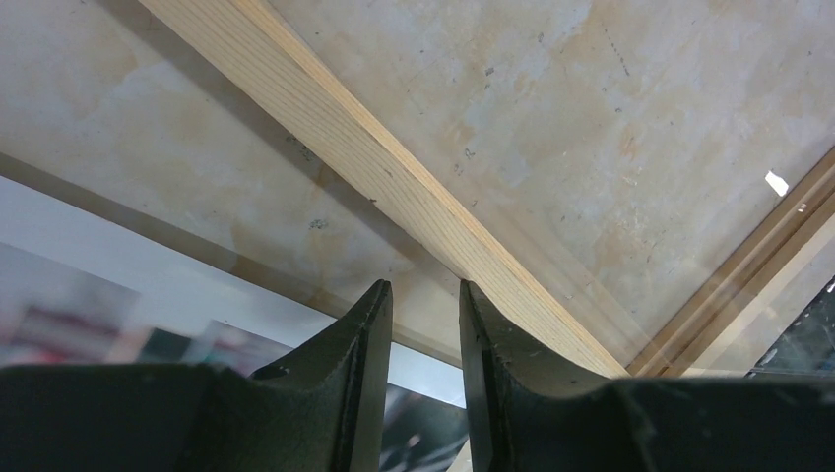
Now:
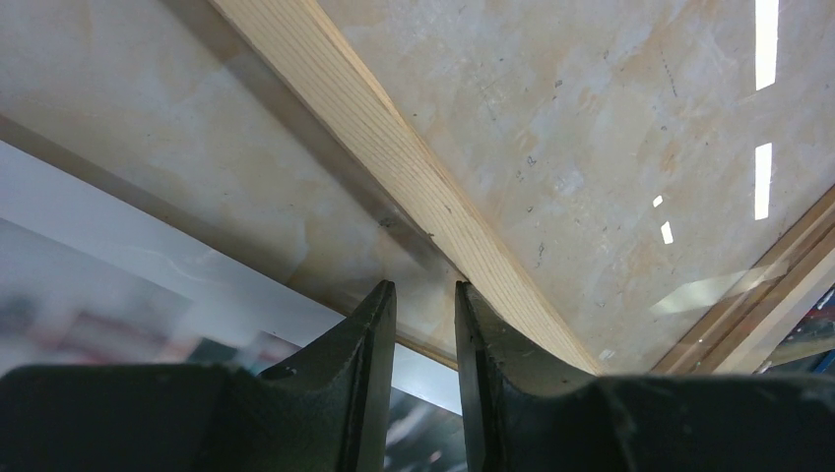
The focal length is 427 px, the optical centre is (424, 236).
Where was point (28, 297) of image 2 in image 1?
out of view
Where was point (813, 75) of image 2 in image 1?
[791, 42]
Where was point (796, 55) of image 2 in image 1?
[767, 22]
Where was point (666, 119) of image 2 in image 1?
[619, 100]
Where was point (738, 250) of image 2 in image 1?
[723, 233]
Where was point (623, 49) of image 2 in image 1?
[560, 30]
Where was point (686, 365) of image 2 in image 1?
[673, 356]
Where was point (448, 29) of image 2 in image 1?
[358, 26]
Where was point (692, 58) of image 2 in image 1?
[643, 34]
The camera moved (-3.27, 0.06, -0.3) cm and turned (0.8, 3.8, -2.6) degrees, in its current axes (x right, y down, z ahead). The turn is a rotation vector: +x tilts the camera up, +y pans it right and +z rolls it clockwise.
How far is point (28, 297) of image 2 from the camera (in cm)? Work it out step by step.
Match in image 1: out of view, so can't triangulate
Estimated depth ≈ 10.7 cm
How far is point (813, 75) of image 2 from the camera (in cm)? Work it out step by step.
Match in image 1: (791, 42)
Lens distortion: small
Without the rotation = (791, 42) rotated by (-0.8, -3.8, 2.6) degrees = (750, 74)
Shift in x = 750 − 813 = -63 px
Pixels from centre = 750 − 424 = 326 px
Depth = (focal length × move right − pixels from centre × move ahead) / shift = (427 × (-3.27) − 326 × (-0.3)) / (-63) = (-1396.29 − (-97.8)) / (-63) = -1298.49 / (-63) = 20.6 cm
